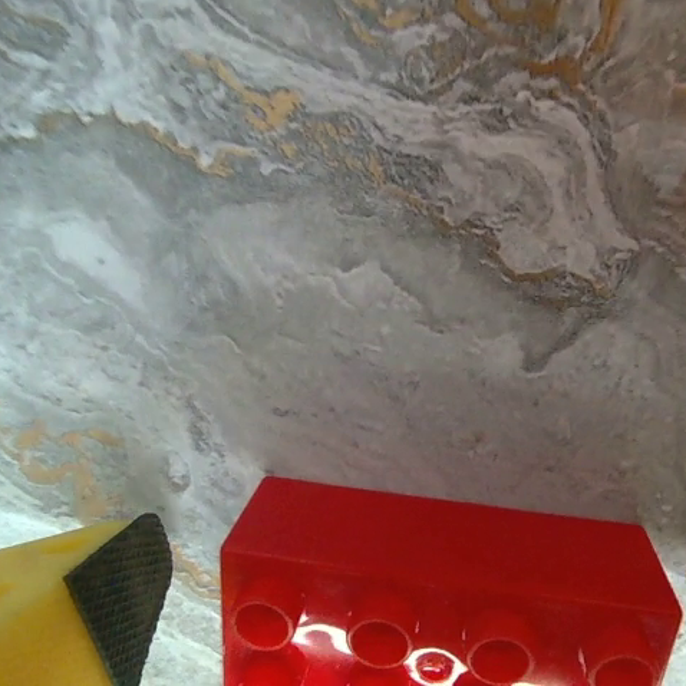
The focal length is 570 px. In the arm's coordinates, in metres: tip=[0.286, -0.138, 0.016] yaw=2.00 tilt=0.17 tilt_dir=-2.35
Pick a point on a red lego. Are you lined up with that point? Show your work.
Red lego: pixel (353, 586)
Where the gripper would land: (423, 554)
Offset right in the picture: about -0.008 m
Offset up in the picture: about 0.006 m, ignoring height (the point only appears below the landing spot because of the viewpoint)
Picture right, in the arm's axes = (cos(yaw), sin(yaw)) = (cos(2.00), sin(2.00)) = (-0.416, 0.909)
Picture up, in the arm's axes = (-sin(yaw), cos(yaw)) = (-0.909, -0.416)
Move = offset right * picture right + offset up * picture up = -0.008 * (-0.416, 0.909) + 0.006 * (-0.909, -0.416) = (-0.002, -0.010) m
Target = tip + move = (0.286, -0.138) + (-0.002, -0.010) = (0.284, -0.148) m
Length of the move = sqrt((-0.002)^2 + (-0.010)^2) = 0.010 m
Lined up (within 0.02 m)? 0.010 < 0.02, so yes
